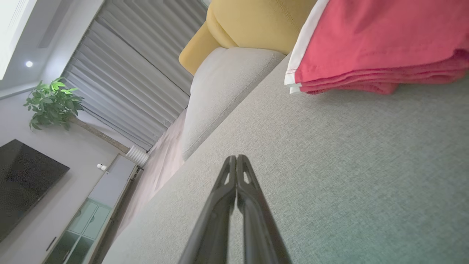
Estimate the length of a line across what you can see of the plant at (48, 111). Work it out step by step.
Actual size ≈ 81.2 cm
Endpoints: (37, 129), (66, 87)
Apparent size = √((66 - 37)² + (129 - 87)²) = 51 px
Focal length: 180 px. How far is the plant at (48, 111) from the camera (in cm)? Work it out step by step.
Depth = focal length · actual size / apparent size = 180 · 81.2 / 51 = 286.6 cm
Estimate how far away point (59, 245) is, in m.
1.64
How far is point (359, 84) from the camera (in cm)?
16.1
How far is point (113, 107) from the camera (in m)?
3.62
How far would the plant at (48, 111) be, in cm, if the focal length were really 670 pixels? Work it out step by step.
Depth = focal length · actual size / apparent size = 670 · 81.2 / 51 = 1066.7 cm
